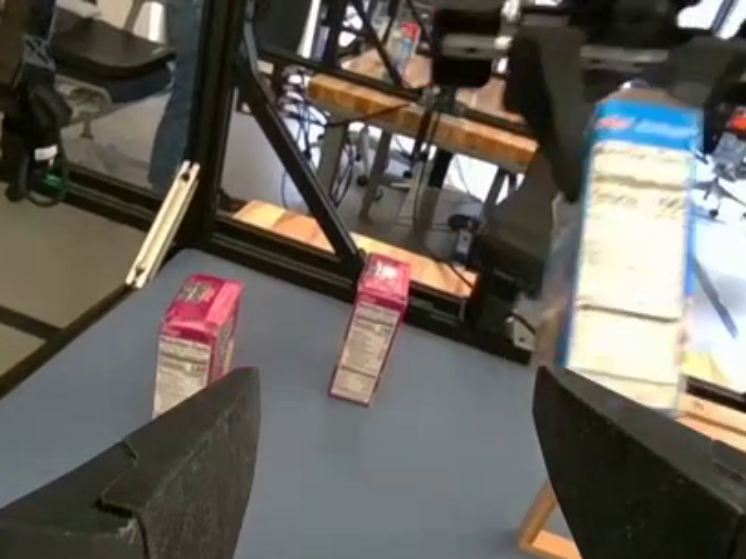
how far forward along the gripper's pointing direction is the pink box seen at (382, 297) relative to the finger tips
15 inches or so.
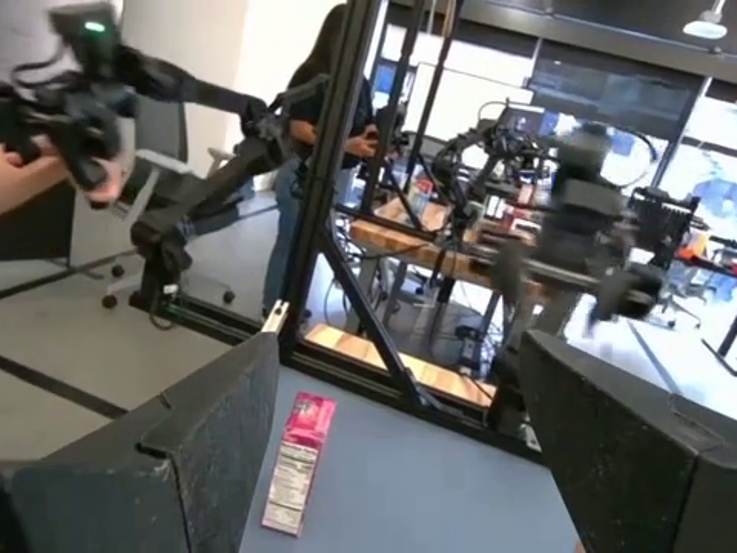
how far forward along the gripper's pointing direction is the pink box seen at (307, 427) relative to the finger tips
11 inches or so.
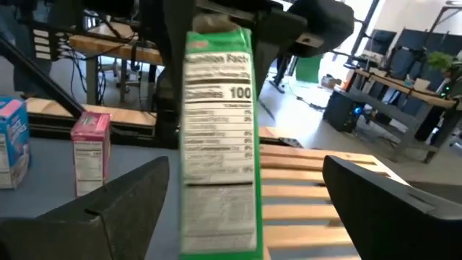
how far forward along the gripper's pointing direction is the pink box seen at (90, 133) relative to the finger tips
8 inches or so.
